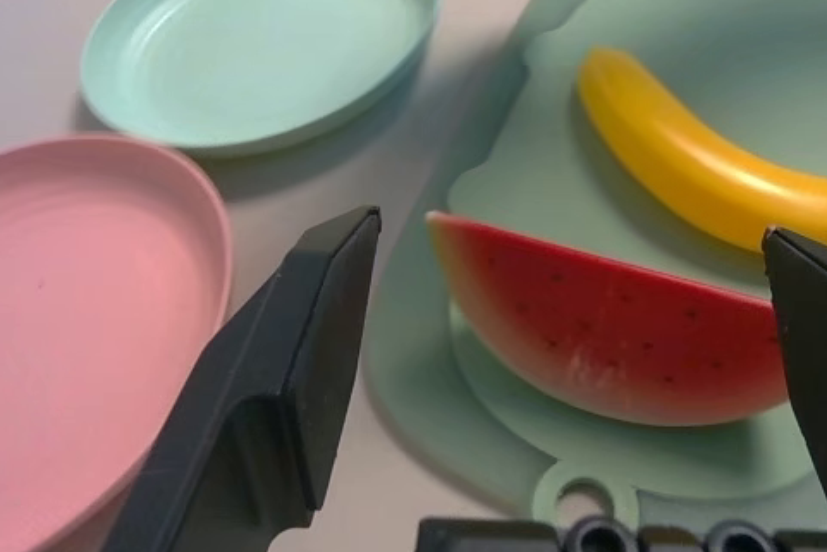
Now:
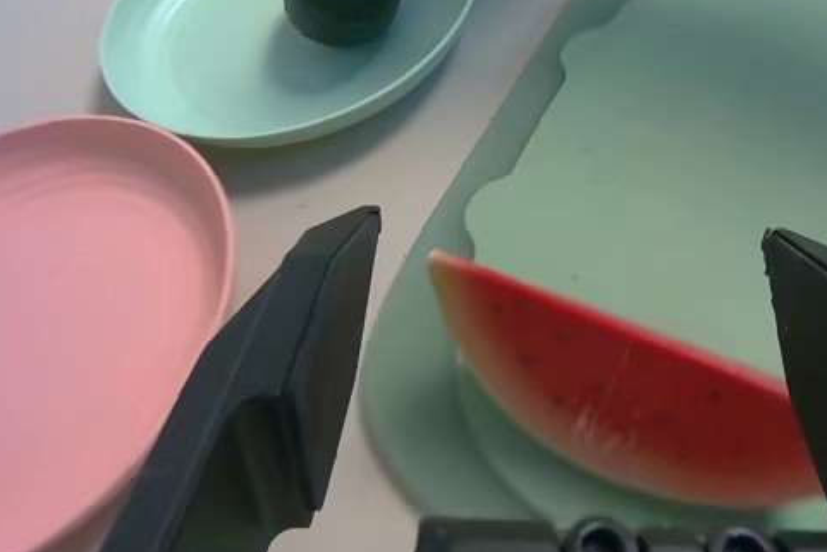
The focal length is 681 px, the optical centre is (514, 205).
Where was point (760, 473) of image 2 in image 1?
[736, 382]
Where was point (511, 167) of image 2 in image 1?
[487, 157]
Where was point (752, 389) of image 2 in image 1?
[728, 303]
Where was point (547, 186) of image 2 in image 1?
[521, 170]
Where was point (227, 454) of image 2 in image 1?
on the gripper
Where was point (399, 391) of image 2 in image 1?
[401, 360]
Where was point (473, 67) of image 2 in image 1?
[443, 72]
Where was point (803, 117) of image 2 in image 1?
[746, 96]
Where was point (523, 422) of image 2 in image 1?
[521, 367]
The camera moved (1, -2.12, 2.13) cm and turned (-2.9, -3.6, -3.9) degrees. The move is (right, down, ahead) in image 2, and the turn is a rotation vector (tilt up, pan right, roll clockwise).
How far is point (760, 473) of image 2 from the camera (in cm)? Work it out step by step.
In image 1: (736, 382)
Lens distortion: small
Corrected for the turn = (736, 382) rotated by (2.9, 3.6, 3.9) degrees = (770, 365)
Shift in y = 365 - 473 = -108 px
Pixels from centre = 365 - 205 = 160 px
Depth = (focal length * move down - pixels from centre * move ahead) / shift = (681 * (-2.12) - 160 * 2.13) / (-108) = (-1443.72 - 340.8) / (-108) = -1784.52 / (-108) = 16.5 cm
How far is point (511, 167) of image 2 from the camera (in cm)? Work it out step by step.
In image 1: (487, 157)
Lens distortion: small
Corrected for the turn = (487, 157) rotated by (2.9, 3.6, 3.9) degrees = (534, 122)
Shift in y = 122 - 167 = -45 px
Pixels from centre = 122 - 205 = -83 px
Depth = (focal length * move down - pixels from centre * move ahead) / shift = (681 * (-2.12) - (-83) * 2.13) / (-45) = (-1443.72 - (-176.79)) / (-45) = -1266.93 / (-45) = 28.2 cm
